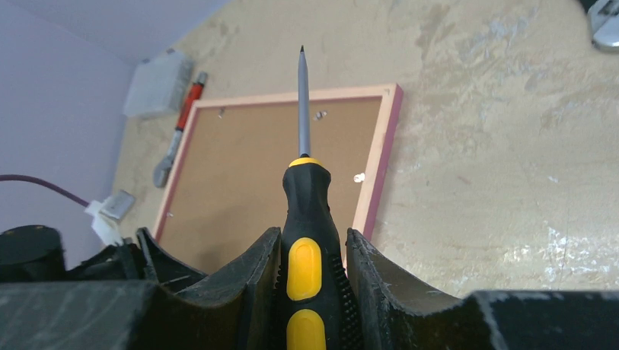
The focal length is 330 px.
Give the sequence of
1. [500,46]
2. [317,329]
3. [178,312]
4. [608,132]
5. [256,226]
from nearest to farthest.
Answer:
[178,312]
[317,329]
[608,132]
[500,46]
[256,226]

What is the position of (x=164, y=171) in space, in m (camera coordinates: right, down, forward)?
(-0.290, -0.007, 0.672)

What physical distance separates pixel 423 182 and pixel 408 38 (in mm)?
188

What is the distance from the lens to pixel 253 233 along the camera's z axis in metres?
0.468

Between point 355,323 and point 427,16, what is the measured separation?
405 mm

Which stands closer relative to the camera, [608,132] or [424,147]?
[608,132]

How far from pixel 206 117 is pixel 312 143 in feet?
0.954

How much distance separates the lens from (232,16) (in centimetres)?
69.9

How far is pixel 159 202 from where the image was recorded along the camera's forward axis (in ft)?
2.206

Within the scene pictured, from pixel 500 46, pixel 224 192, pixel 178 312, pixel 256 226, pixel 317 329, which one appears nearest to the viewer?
pixel 178 312

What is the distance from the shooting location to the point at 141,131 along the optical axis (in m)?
0.826

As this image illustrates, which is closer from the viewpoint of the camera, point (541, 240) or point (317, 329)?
point (317, 329)

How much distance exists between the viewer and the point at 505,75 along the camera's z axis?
1.057 feet

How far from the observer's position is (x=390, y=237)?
0.351 m

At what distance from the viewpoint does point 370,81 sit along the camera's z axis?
1.400ft

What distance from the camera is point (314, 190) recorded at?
13.3cm

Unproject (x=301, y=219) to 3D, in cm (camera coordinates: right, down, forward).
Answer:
(-0.3, 1.7, 12.4)

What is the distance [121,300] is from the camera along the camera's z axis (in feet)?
0.108

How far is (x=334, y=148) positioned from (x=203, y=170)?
28.1cm

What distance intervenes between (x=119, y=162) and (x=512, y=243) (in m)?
0.879

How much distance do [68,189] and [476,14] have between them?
2.900ft

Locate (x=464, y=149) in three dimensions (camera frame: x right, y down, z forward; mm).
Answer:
(157, -26, 328)

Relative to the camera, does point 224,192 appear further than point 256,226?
Yes
